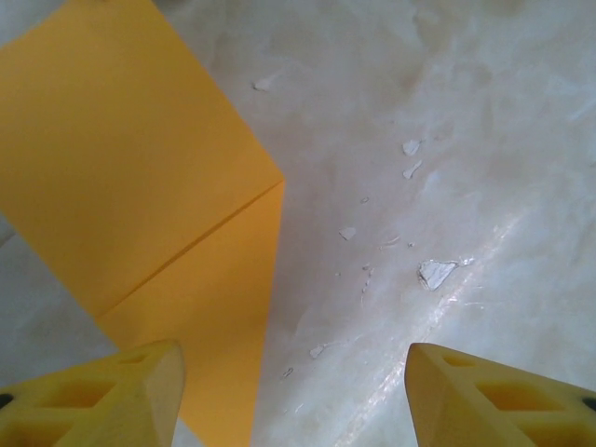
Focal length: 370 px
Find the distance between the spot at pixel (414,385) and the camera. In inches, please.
Roughly 3.5 in
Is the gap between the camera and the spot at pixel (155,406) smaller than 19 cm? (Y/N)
Y
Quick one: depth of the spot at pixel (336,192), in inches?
Roughly 6.5 in
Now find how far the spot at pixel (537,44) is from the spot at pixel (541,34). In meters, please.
Roughly 0.005 m
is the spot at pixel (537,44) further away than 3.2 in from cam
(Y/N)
Y
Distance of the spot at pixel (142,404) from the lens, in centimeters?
Roughly 7.1 cm
